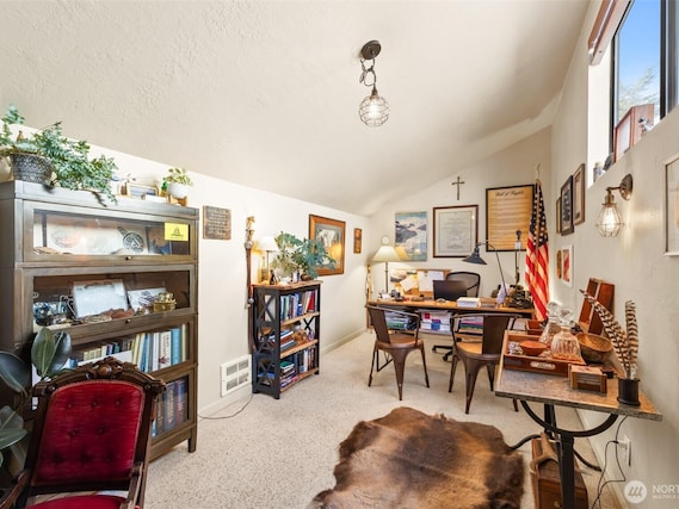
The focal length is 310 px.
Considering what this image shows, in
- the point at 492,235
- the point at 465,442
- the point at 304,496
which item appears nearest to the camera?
the point at 304,496

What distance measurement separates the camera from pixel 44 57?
1437 millimetres

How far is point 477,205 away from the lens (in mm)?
4778

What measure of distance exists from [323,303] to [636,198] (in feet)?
11.1

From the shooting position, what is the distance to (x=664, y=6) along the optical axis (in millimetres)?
1282

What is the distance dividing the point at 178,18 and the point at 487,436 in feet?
10.3

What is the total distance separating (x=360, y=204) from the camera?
477cm

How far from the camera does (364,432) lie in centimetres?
233

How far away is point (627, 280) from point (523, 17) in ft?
5.97

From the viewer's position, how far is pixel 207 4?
1467 mm

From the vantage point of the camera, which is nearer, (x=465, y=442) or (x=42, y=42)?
(x=42, y=42)

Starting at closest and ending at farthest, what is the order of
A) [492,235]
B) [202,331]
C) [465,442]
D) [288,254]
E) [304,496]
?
1. [304,496]
2. [465,442]
3. [202,331]
4. [288,254]
5. [492,235]

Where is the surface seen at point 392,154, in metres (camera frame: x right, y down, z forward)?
(0.60, -1.12, 3.49)

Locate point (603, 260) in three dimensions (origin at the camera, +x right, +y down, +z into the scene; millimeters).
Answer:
(1641, 37, 1873)

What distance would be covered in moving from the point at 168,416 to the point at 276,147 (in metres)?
2.11

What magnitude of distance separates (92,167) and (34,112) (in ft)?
1.30

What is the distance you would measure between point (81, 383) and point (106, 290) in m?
0.69

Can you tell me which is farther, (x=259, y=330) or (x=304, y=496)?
(x=259, y=330)

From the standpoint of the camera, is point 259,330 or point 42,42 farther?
point 259,330

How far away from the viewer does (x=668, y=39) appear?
1251 mm

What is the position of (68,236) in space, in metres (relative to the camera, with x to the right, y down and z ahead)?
(-1.46, -0.10, 1.77)

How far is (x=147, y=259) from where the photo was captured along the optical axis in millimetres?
1935

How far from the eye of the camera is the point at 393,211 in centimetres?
537
